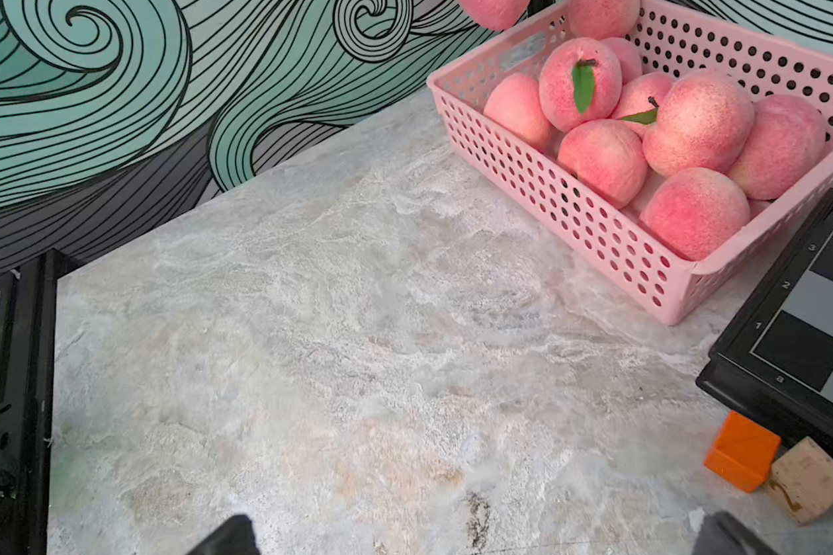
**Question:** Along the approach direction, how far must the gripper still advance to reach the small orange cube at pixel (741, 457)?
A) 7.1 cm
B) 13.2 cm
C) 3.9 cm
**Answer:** B

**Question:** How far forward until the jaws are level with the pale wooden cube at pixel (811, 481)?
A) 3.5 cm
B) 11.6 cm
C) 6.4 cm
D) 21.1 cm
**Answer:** B

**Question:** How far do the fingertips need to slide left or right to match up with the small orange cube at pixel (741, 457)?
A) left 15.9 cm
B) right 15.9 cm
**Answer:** B

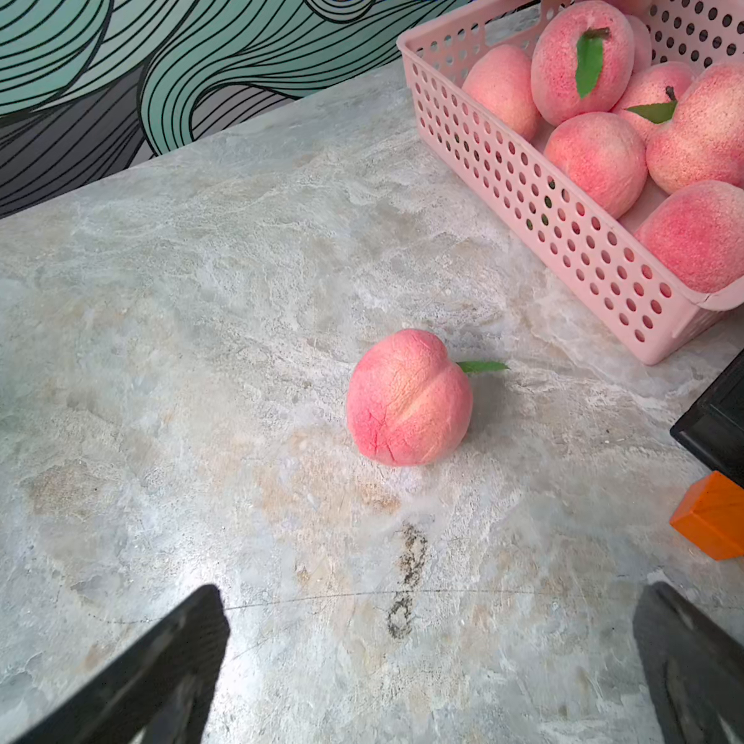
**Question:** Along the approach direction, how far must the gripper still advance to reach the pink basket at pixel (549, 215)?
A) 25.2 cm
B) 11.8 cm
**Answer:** A

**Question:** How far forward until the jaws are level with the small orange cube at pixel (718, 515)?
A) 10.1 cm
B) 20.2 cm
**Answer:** A

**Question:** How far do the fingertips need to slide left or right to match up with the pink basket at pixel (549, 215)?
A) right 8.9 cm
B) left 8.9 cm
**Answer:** A

